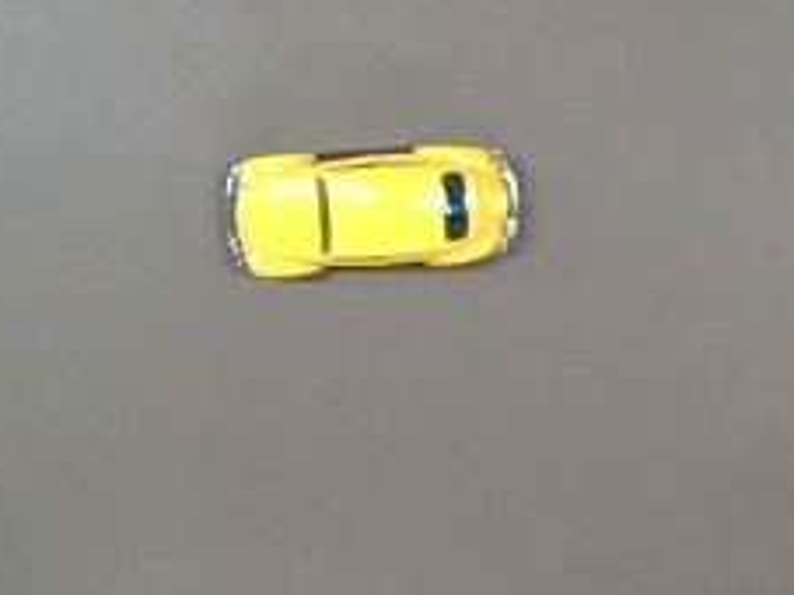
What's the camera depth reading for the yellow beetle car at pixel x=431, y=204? 50.7 centimetres
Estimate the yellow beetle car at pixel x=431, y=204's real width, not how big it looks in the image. 4.4 centimetres
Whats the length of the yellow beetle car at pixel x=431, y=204 11.2 centimetres
